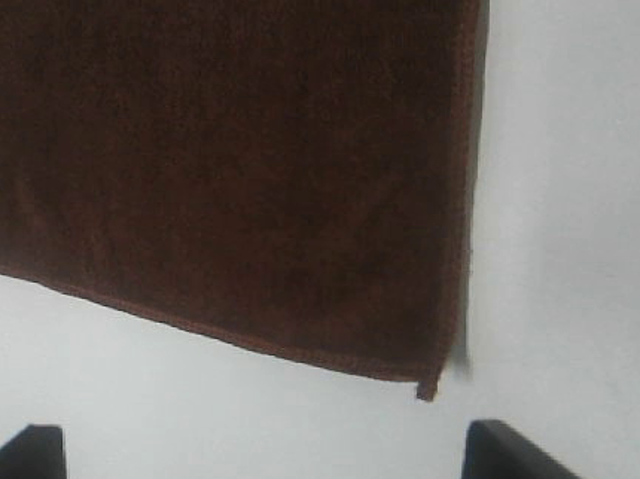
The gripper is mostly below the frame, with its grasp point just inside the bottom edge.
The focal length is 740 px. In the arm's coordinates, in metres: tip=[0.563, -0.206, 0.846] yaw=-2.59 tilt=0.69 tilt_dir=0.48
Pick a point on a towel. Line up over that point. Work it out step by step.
Towel: at (188, 131)
Where the gripper would land: (499, 313)
Offset right in the picture ~ -0.115 m
Offset up in the picture ~ 0.037 m
Picture right, in the arm's axes = (cos(yaw), sin(yaw)) = (cos(-2.59), sin(-2.59)) = (-0.852, -0.524)
Picture up, in the arm's axes = (-sin(yaw), cos(yaw)) = (0.524, -0.852)
Move = offset right * picture right + offset up * picture up = -0.115 * (-0.852, -0.524) + 0.037 * (0.524, -0.852) = (0.117, 0.029) m
Goal = tip + move = (0.563, -0.206) + (0.117, 0.029) = (0.680, -0.177) m
Distance to move = sqrt(0.117**2 + 0.029**2) = 0.121 m
Lined up to begin with (within 0.02 m)? 0.121 >= 0.02, so no
